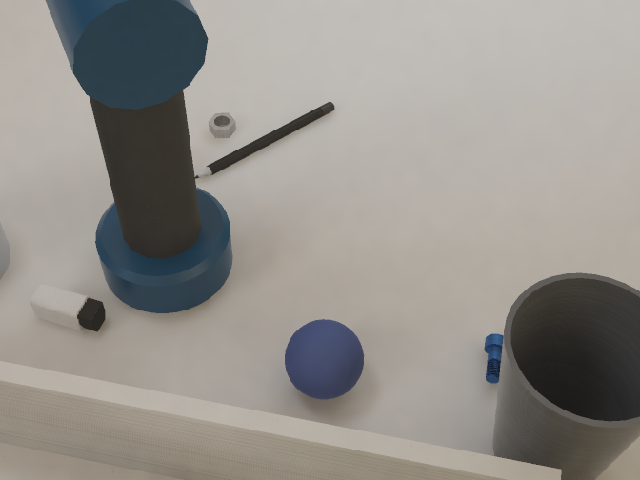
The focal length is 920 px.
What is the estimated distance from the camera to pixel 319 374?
47.3 centimetres

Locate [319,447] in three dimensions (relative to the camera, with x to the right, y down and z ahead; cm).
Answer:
(0.0, 9.2, 40.8)

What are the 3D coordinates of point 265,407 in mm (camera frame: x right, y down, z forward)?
(-30, 91, 499)

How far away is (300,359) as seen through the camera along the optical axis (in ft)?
1.563

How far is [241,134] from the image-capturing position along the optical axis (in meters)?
0.628

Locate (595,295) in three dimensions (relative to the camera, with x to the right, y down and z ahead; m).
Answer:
(0.131, 0.026, 0.435)

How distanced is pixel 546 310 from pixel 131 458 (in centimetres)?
21.8

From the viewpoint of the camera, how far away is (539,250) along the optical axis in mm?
570

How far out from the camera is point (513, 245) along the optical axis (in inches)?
22.52

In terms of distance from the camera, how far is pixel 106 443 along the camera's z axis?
0.453m

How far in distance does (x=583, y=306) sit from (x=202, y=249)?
0.212 metres

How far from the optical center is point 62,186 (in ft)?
1.957

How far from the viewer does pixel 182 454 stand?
44.5 cm

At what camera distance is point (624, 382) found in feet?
1.479

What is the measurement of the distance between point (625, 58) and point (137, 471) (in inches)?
18.21

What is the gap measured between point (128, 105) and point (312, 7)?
13.34 inches
